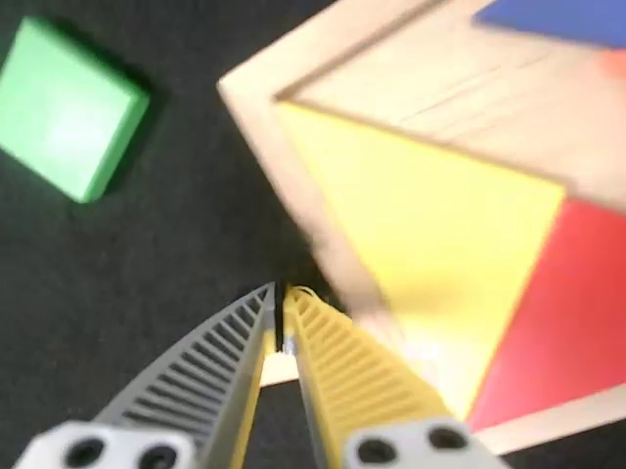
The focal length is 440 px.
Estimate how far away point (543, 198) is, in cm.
10.3
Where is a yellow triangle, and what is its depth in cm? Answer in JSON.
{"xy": [448, 227], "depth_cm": 10.8}
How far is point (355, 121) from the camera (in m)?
0.106
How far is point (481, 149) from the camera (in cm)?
10.3
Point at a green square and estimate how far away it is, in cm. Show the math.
Position in the image: (70, 112)
Endpoints: (24, 164), (94, 57)
Size in the image = √((94 - 24)² + (164 - 57)²) = 128 px
Actual size ≈ 3.6 cm
Distance from the camera = focal length · actual size / size in the image = 440 · 3.6 / 128 = 12.4 cm
